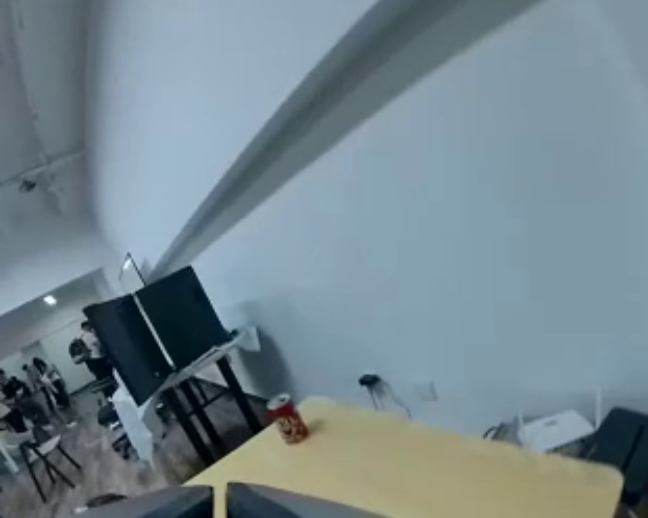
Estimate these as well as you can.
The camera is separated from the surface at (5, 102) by 169 cm.
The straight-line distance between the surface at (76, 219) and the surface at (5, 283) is 135 cm.
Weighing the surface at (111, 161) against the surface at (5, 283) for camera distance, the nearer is the surface at (111, 161).
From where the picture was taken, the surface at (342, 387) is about 151 cm away.
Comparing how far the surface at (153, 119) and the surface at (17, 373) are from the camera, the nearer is the surface at (153, 119).
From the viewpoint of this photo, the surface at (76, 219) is 353 cm away.
